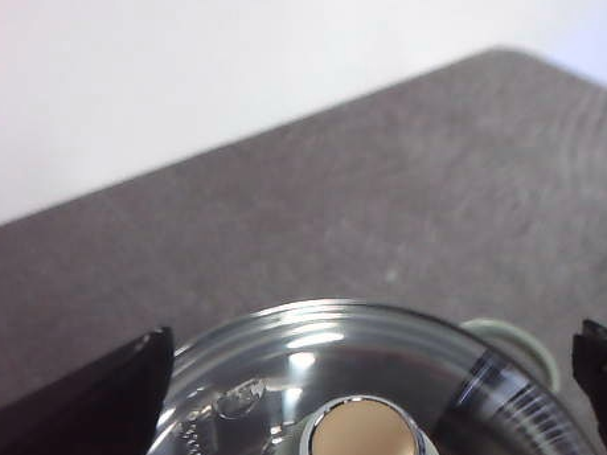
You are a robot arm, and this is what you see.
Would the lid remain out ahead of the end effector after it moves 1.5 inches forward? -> Yes.
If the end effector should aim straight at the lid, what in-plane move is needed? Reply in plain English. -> 0.4 inches to the right and 3.4 inches down in the tool frame.
